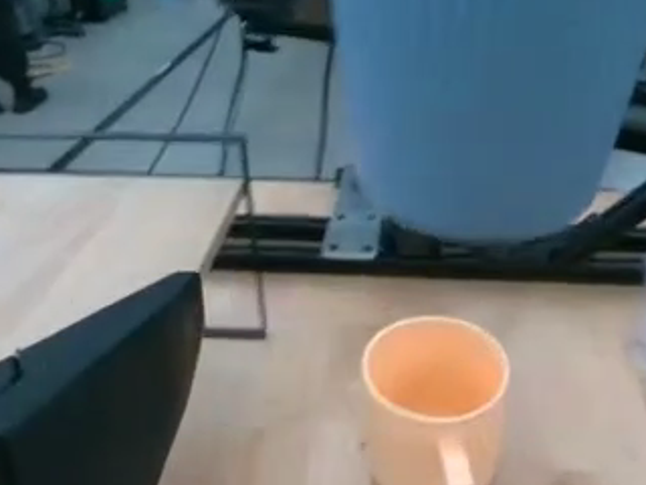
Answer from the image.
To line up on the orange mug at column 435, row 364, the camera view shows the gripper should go down.
